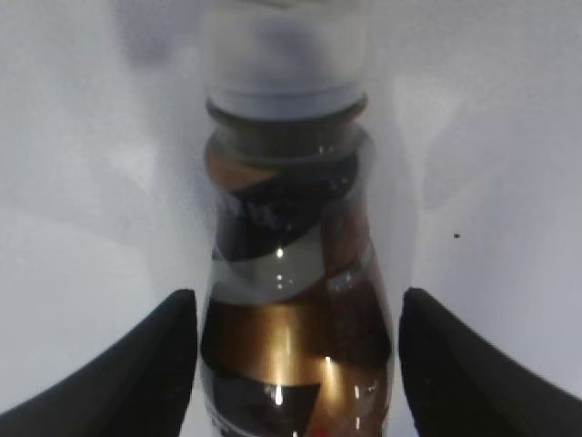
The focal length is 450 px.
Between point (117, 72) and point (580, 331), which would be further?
point (580, 331)

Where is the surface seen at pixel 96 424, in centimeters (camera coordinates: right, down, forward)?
(-2.7, 3.1, 6.3)

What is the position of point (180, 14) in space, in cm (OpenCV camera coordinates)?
(-2.6, -4.5, 10.7)

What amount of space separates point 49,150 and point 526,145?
0.138 m

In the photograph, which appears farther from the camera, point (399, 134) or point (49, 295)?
point (49, 295)

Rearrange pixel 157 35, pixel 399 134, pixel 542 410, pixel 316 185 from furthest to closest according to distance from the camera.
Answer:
1. pixel 399 134
2. pixel 157 35
3. pixel 316 185
4. pixel 542 410

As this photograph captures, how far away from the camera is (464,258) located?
161 millimetres

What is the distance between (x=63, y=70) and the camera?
4.38 inches

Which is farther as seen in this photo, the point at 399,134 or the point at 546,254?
the point at 546,254

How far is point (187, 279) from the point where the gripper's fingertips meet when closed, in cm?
5.1

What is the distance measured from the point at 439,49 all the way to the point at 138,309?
12.8cm

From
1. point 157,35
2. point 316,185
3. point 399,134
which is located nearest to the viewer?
point 316,185

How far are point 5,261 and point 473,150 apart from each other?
0.489 feet

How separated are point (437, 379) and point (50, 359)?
14.3cm

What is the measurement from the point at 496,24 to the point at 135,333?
0.114 metres

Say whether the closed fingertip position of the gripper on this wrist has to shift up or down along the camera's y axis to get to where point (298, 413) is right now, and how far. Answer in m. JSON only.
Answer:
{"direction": "down", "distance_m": 0.019}

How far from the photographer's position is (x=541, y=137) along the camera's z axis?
0.136 m

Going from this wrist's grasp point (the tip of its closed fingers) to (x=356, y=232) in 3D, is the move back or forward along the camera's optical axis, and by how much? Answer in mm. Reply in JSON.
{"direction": "back", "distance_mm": 21}

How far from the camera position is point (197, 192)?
13.5cm

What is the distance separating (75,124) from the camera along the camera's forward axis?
4.69 inches

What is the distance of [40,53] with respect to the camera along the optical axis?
0.356ft

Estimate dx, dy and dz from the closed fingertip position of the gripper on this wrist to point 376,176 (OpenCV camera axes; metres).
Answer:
(0.024, -0.040, 0.018)

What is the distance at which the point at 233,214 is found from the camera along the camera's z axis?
9.6 centimetres

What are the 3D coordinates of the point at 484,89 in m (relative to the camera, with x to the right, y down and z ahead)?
(0.054, -0.032, 0.126)

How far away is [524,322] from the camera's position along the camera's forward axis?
0.185 metres

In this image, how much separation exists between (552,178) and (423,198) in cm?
4.2

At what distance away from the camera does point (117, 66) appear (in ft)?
0.368
